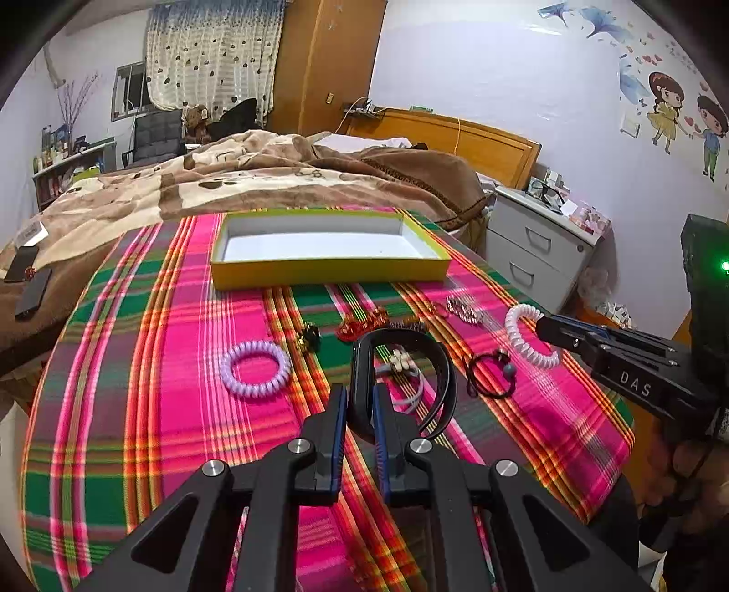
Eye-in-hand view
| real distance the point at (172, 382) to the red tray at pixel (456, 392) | not in this picture |
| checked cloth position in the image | (151, 409) |
